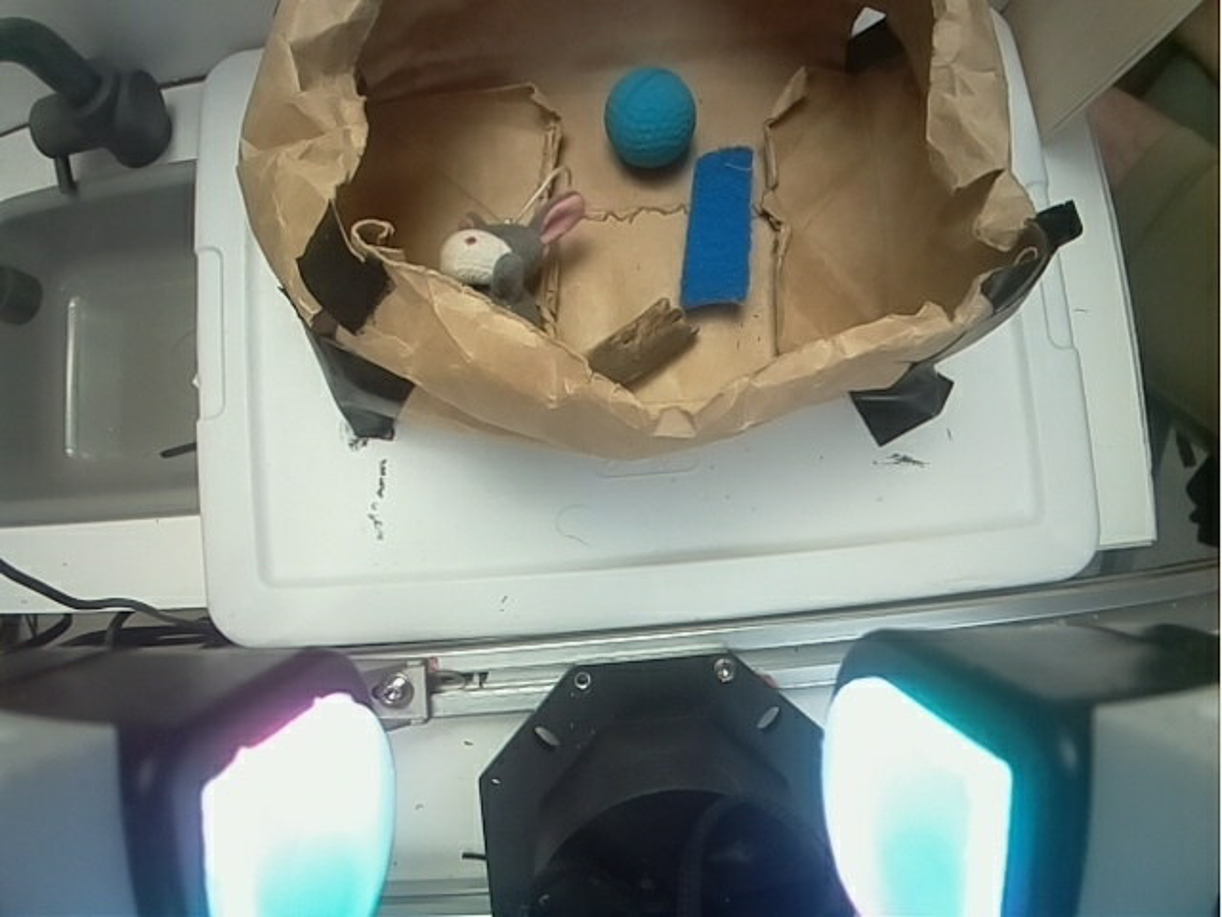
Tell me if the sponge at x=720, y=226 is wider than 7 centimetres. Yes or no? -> No.
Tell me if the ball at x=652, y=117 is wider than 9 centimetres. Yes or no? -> No.
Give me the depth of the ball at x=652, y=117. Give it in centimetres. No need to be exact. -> The depth is 26 centimetres.
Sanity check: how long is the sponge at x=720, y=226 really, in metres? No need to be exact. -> Probably 0.07 metres.
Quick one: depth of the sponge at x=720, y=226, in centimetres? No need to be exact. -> Estimated at 27 centimetres.
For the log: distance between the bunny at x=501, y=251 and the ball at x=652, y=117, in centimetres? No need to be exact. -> Straight line: 9 centimetres.
